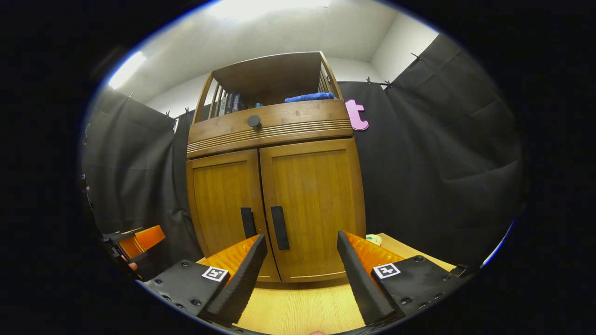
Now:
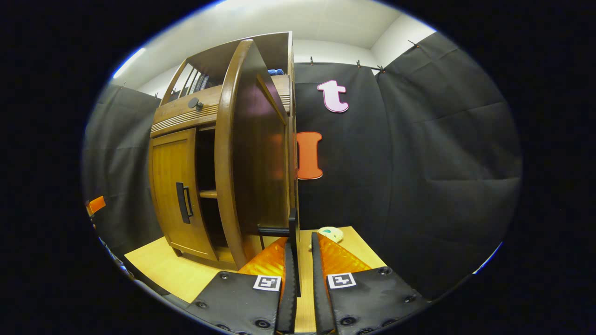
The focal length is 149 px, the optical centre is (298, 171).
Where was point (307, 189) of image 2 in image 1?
hidden
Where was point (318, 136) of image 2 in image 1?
hidden
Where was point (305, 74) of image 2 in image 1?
hidden
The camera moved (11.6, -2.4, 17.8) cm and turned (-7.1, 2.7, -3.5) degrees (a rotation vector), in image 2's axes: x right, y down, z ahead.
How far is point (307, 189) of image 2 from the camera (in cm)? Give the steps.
Same point in image 1: hidden, so can't triangulate
Depth ~ 92.4 cm
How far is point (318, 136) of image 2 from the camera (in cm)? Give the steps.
Same point in image 1: hidden, so can't triangulate
Depth ~ 91.0 cm
